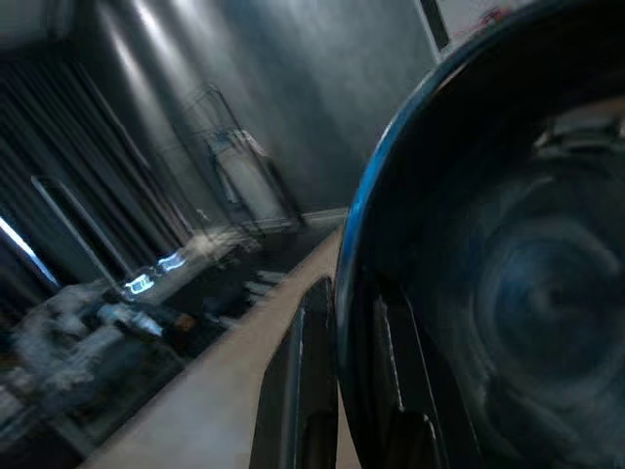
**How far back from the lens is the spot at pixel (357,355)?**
8.0 cm

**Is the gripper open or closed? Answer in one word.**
Closed

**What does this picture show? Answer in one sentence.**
A tilted, blurry view of a dim room shows a dark, round, bowl-like object with a blue rim close to the camera at a gripper's dark fingers, with a cluttered area, a dark curtain and a grey wall behind.

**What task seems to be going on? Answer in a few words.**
Holding or moving a bowl-like object

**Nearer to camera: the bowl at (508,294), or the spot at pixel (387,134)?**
The spot at pixel (387,134)

